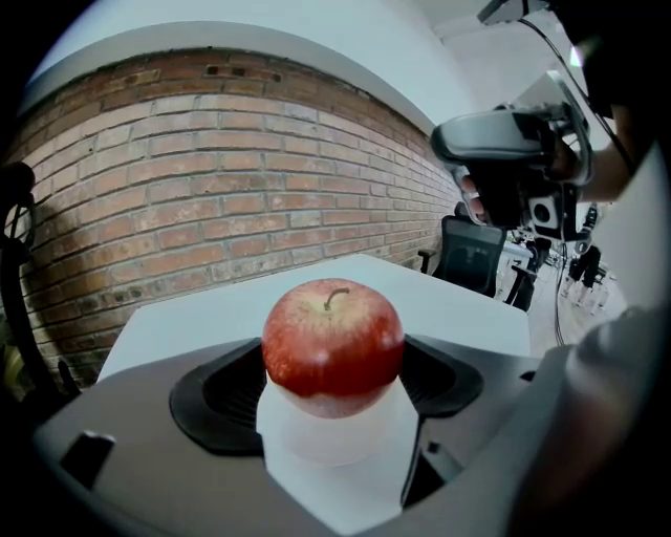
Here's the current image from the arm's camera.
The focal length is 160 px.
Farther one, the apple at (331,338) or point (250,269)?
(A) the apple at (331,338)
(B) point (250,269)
B
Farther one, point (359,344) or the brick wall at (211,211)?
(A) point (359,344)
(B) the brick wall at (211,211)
B
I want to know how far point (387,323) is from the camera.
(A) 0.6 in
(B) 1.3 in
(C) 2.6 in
C
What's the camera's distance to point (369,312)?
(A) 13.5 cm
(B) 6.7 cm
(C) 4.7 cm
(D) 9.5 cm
B
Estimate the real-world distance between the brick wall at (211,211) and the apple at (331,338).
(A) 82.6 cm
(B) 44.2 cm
B
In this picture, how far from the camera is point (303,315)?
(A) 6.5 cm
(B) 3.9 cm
A
